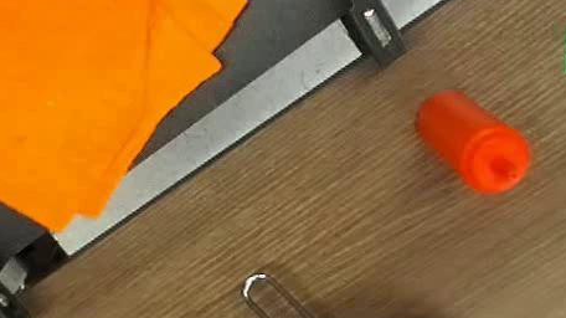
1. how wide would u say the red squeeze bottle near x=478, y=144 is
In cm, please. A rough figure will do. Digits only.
3
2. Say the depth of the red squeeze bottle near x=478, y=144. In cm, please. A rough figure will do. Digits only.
44
